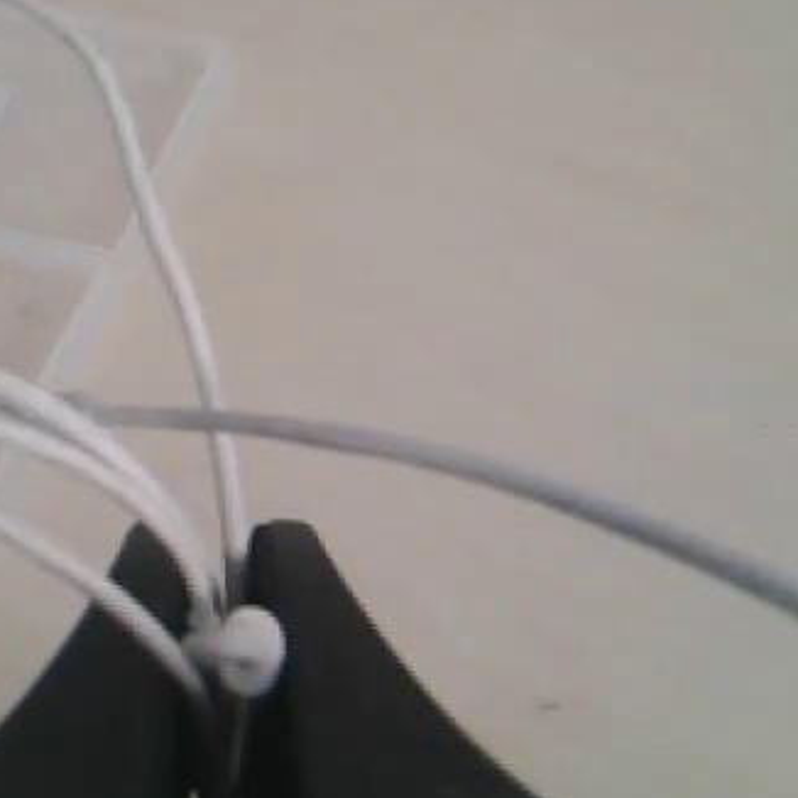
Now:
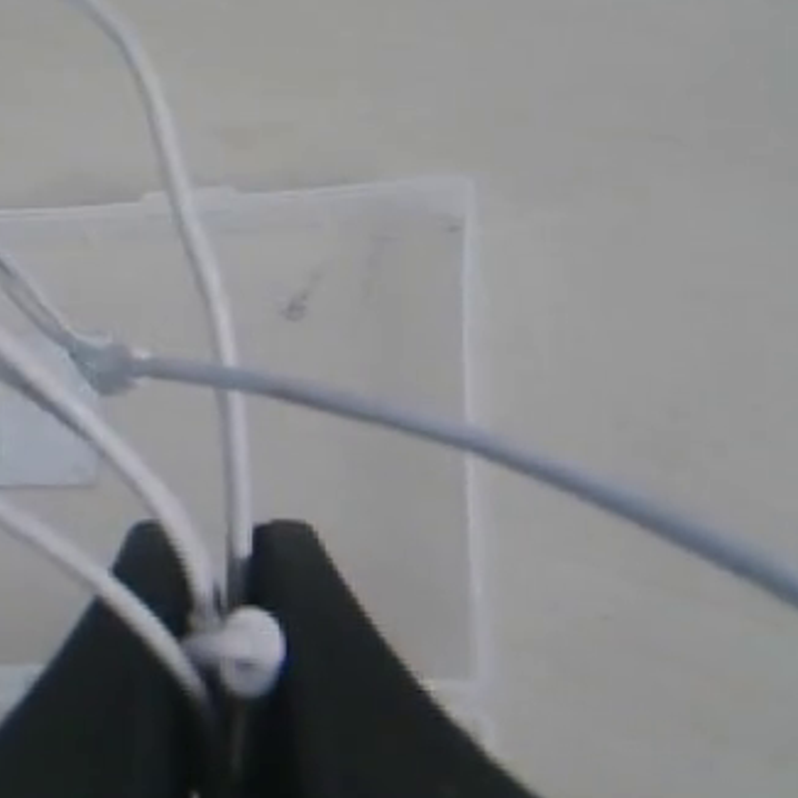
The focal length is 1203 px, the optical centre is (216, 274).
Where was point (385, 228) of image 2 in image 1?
[195, 66]
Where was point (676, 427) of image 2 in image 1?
[291, 187]
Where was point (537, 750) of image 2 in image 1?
[153, 306]
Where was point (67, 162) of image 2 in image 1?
out of view
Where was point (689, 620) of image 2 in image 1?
[251, 268]
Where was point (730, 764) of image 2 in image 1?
[238, 329]
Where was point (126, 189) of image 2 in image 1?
[71, 17]
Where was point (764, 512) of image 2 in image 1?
[311, 232]
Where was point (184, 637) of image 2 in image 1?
on the gripper
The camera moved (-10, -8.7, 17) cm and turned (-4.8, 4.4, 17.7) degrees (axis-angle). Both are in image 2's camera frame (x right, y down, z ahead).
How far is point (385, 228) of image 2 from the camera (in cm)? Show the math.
Same point in image 1: (195, 66)
Lens distortion: small
Corrected for the turn = (195, 66) rotated by (4.8, -4.4, -17.7) degrees = (23, -9)
Disparity in x = 23 - 385 = -362 px
Pixels from centre = 23 - 216 = -193 px
Depth = (focal length * move right - pixels from centre * move ahead) / disparity = (1203 * (-10) - (-193) * 17) / (-362) = (-12030 - (-3281)) / (-362) = -8749 / (-362) = 24.2 cm
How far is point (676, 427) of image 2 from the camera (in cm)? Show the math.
Same point in image 1: (291, 187)
Lens distortion: small
Corrected for the turn = (291, 187) rotated by (4.8, -4.4, -17.7) degrees = (154, 82)
Disparity in x = 154 - 676 = -522 px
Pixels from centre = 154 - 216 = -62 px
Depth = (focal length * move right - pixels from centre * move ahead) / disparity = (1203 * (-10) - (-62) * 17) / (-522) = (-12030 - (-1054)) / (-522) = -10976 / (-522) = 21.0 cm
